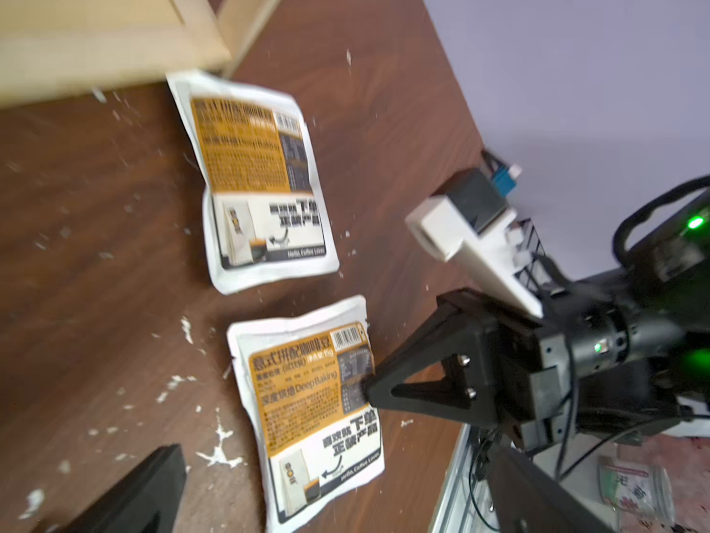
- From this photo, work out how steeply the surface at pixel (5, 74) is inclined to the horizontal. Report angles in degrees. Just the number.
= 2
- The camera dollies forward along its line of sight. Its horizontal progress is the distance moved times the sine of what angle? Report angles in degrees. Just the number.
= 46
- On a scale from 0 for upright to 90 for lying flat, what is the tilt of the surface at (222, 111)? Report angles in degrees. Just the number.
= 87
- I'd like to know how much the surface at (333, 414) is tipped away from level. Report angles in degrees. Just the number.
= 7
